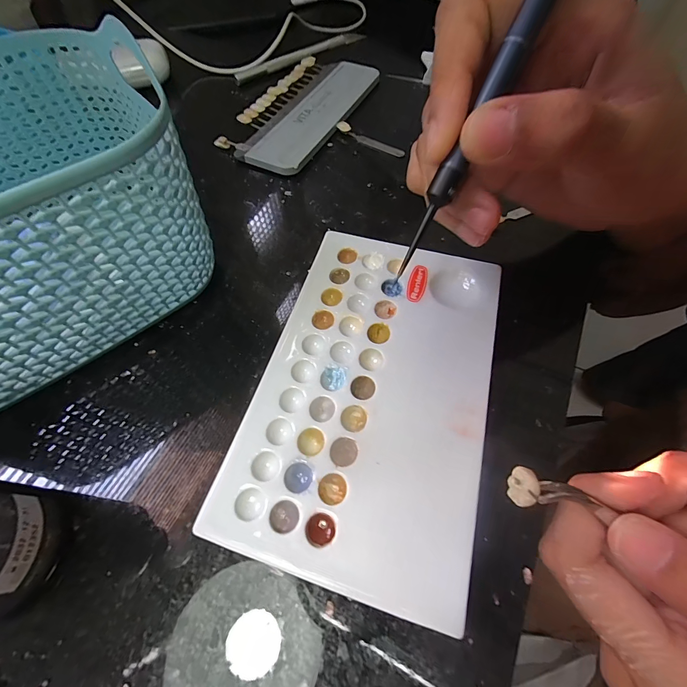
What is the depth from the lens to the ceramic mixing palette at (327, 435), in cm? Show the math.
Edges: (457, 256), (329, 591)
True size across the view ≈ 15.7 cm
Size in pixels = √((457 − 329)² + (591 − 256)²) = 359 px
Focal length ≈ 340 px
Depth = focal length × true size ÷ size in pixels = 340 × 15.7 ÷ 359 = 14.9 cm
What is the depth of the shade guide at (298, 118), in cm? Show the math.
Edges: (351, 62), (257, 168)
True size across the view ≈ 11.1 cm
Size in pixels = √((351 − 257)² + (168 − 62)²) = 142 px
Depth = focal length × true size ÷ size in pixels = 340 × 11.1 ÷ 142 = 26.6 cm
